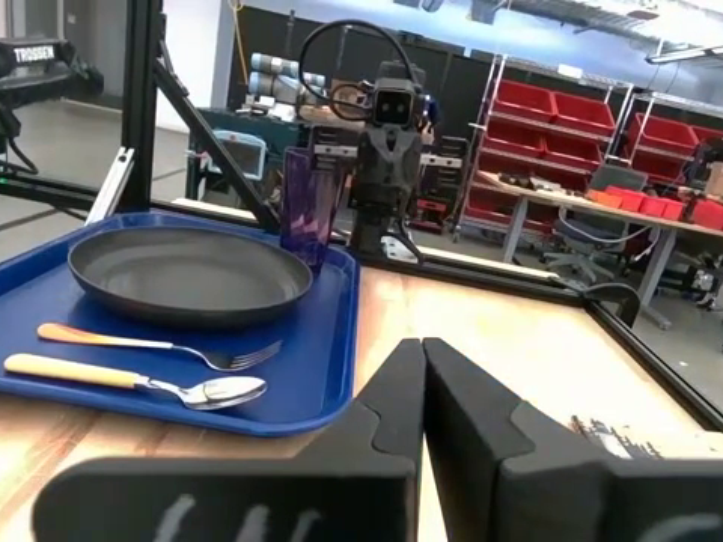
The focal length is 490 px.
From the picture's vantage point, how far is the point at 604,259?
380.5 centimetres

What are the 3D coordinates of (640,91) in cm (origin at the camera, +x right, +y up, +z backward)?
(228.0, 147.0, -389.6)

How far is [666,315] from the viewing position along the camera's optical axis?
3.530 meters

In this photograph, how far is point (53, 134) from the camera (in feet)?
13.003

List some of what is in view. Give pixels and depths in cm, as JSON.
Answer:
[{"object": "purple cup", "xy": [306, 199], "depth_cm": 63.4}]

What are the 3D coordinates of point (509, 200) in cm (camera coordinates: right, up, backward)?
(116.0, 54.7, -377.8)

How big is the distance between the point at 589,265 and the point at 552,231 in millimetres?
392

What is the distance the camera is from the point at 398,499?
0.034 m

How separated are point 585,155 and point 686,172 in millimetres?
731

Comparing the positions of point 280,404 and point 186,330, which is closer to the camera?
point 280,404

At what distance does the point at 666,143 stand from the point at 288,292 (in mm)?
4081

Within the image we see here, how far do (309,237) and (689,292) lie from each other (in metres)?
4.314

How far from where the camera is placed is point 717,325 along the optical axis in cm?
353.7

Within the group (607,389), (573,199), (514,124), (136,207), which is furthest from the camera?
(514,124)

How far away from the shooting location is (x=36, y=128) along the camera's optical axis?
4000mm

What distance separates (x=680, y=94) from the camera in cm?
450.2

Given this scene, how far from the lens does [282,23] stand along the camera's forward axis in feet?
12.677

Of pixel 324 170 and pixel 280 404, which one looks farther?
pixel 324 170
